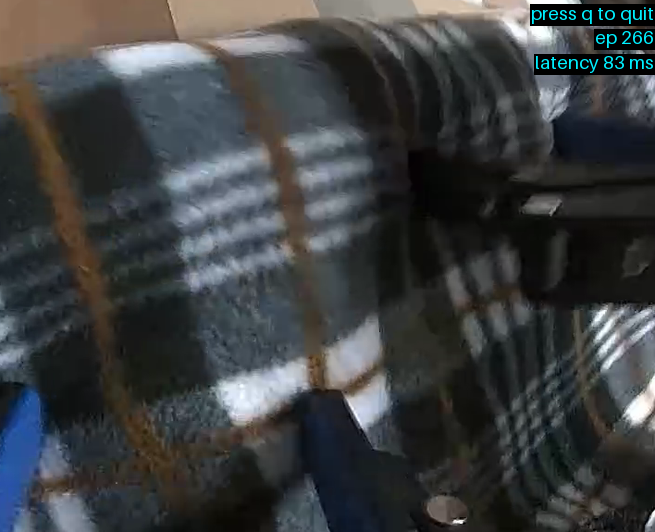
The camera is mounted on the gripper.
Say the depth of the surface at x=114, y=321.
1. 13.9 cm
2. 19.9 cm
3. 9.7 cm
3
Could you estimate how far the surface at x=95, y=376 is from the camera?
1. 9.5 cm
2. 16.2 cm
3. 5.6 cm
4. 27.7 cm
1
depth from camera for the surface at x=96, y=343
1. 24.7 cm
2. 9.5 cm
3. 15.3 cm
2
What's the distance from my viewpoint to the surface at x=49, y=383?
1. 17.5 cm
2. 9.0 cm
2
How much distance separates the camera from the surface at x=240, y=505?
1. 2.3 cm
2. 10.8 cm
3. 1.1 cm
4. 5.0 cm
2
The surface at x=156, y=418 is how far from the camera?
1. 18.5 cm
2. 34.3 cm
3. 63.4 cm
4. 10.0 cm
4
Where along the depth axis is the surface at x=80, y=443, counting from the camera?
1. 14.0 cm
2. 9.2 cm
2
